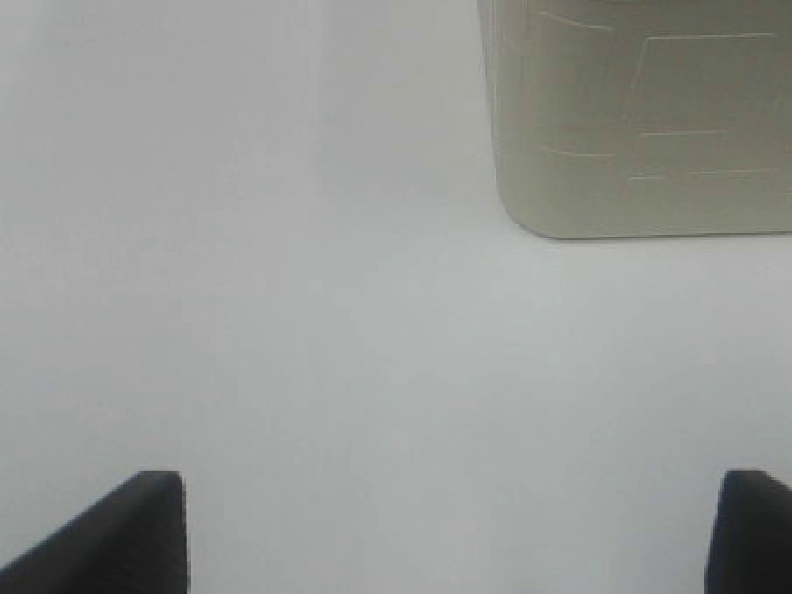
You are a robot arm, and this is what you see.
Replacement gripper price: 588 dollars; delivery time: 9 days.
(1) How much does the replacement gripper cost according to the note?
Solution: 588 dollars
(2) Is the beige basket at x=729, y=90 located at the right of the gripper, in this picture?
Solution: Yes
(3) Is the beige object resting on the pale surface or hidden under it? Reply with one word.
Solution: On
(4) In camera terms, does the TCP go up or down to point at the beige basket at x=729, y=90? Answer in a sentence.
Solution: Shift up, then it points at the beige basket at x=729, y=90.
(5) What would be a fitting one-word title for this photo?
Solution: Emptiness
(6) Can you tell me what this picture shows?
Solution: A beige, round-cornered object with thin raised lines sits at the upper right of a plain pale surface, with two dark gripper tips showing at the bottom corners.
